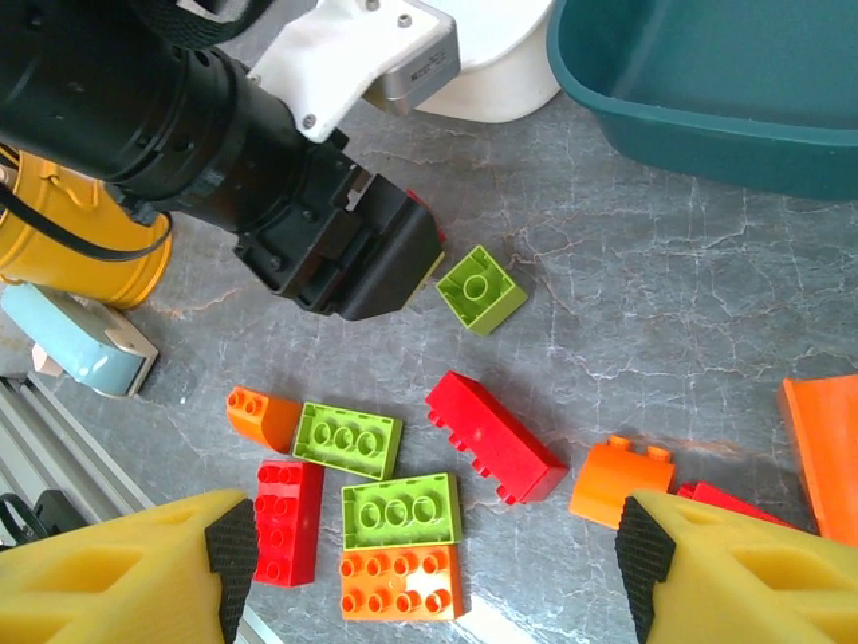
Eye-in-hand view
Operator: Of the orange brick seen at (392, 584) and the lime green brick seen at (343, 439), which is a longer way from the camera? Answer in a sentence.
Robot: Depth comparison of the orange brick seen at (392, 584) and the lime green brick seen at (343, 439): the farther is the lime green brick.
Operator: Width of the lime green brick seen at (343, 439) please. Answer in a sentence.
Robot: The lime green brick seen at (343, 439) is approximately 3.1 cm in width.
Operator: Would you mind estimating how wide the lime green lego seen at (477, 289) is? Answer in a sentence.
Robot: The true width of the lime green lego seen at (477, 289) is 3.2 cm.
Operator: What's the length of the vector from the orange brick seen at (392, 584) to the dark teal tub seen at (721, 90)? Answer in a sentence.
Robot: The distance of the orange brick seen at (392, 584) from the dark teal tub seen at (721, 90) is about 28.1 cm.
